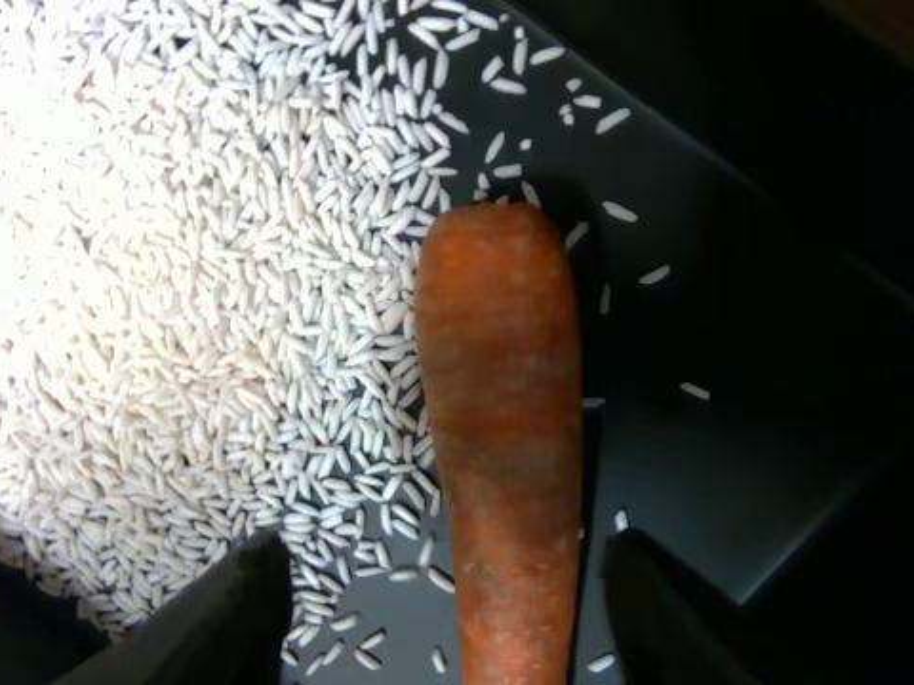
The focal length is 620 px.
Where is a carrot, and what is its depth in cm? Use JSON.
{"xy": [499, 345], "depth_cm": 9.5}
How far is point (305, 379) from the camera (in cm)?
12.8
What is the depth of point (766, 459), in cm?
11.9
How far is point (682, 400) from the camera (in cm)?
12.0
